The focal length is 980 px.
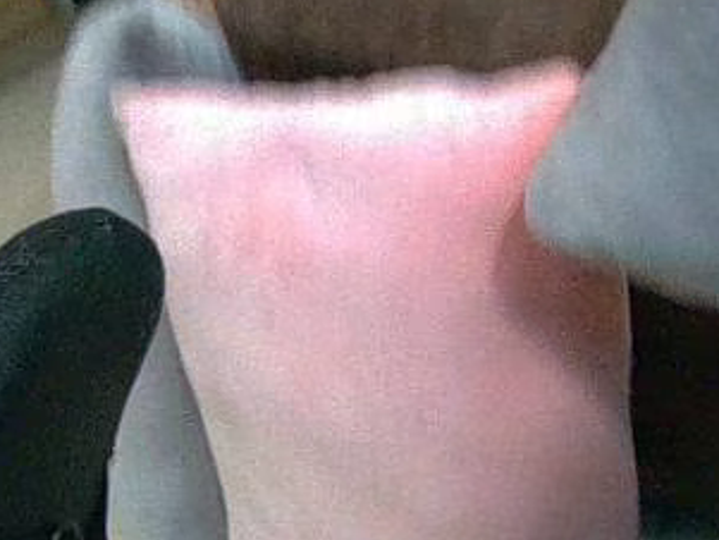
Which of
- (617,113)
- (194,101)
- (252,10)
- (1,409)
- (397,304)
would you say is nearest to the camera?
(1,409)

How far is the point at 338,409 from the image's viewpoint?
443 mm

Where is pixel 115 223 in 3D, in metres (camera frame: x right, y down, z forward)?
(-0.024, -0.005, 0.099)

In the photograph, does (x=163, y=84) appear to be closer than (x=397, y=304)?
No

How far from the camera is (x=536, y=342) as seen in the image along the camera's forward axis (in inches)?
15.69

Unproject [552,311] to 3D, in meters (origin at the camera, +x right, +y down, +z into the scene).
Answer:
(0.079, 0.017, 0.396)

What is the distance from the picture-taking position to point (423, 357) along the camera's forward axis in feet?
1.35

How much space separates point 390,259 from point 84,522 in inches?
12.85

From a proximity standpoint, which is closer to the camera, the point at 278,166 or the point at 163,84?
the point at 278,166

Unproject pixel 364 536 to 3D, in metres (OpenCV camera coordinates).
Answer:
(0.003, 0.123, 0.462)

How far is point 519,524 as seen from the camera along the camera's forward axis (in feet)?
1.40

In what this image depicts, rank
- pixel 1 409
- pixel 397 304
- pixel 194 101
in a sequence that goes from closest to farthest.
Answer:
pixel 1 409 < pixel 397 304 < pixel 194 101

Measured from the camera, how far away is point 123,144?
0.55 metres

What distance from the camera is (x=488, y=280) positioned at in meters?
0.39

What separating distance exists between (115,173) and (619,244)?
1.111 feet

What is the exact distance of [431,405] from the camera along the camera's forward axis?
16.40 inches

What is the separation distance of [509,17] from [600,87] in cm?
14.2

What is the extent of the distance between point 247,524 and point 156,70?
10.21 inches

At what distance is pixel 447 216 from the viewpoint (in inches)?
15.46

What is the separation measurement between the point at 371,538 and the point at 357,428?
0.188 ft

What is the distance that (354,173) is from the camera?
0.41 m

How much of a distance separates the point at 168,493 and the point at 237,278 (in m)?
0.25

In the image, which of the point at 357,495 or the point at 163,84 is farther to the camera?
the point at 163,84
